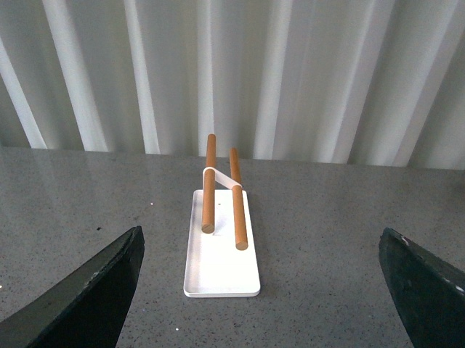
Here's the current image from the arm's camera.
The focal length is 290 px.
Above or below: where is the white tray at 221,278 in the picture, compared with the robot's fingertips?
below

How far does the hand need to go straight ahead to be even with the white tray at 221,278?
approx. 8.2 in

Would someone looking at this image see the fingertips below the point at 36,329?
no

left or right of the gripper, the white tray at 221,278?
left

